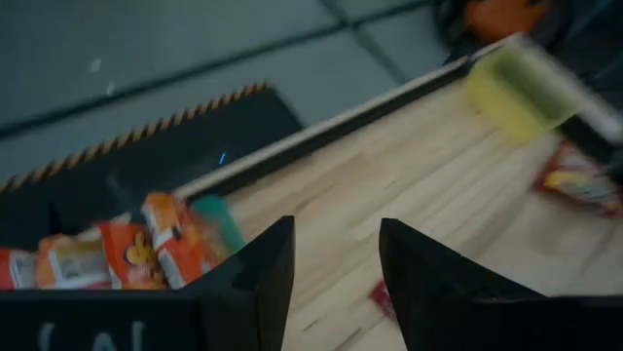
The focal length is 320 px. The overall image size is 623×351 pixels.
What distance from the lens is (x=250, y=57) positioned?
5.641ft

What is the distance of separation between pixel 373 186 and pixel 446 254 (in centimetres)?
41.3

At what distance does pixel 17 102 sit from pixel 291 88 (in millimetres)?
1192

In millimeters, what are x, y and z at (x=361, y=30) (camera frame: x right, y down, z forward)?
(311, -961, 2040)

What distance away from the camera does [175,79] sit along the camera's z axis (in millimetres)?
1533

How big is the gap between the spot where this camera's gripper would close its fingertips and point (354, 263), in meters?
0.33

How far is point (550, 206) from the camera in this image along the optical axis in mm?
544

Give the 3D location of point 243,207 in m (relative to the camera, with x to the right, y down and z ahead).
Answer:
(-0.094, 0.038, 0.425)

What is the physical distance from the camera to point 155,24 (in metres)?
1.67

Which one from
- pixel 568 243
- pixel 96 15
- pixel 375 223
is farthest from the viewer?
pixel 96 15

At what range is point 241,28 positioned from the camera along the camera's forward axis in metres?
1.80

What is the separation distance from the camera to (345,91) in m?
1.74

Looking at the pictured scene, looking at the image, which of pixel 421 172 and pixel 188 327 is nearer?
pixel 188 327

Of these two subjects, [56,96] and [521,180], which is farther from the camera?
[56,96]

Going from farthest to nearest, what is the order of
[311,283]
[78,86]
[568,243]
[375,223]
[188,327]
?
[78,86], [568,243], [375,223], [311,283], [188,327]

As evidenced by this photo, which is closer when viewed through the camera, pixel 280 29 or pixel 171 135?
pixel 171 135

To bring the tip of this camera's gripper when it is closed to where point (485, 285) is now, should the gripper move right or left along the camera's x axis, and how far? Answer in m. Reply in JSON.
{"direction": "right", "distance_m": 0.024}

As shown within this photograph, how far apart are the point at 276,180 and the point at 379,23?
6.641 feet

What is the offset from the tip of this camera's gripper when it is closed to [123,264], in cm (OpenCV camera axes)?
(-17.5, 5.5, 16.1)

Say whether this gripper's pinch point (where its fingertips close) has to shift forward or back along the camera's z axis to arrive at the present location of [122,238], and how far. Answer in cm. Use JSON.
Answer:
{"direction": "forward", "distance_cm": 17.3}

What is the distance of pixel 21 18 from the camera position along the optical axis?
4.899ft

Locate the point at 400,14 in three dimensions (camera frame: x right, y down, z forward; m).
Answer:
(0.617, -1.169, 2.226)

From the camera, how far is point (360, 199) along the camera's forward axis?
46.9 cm

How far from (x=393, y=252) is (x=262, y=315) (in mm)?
46

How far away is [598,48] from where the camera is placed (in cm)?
253.4

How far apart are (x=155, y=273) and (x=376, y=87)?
1708 mm

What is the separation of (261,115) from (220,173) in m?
1.10
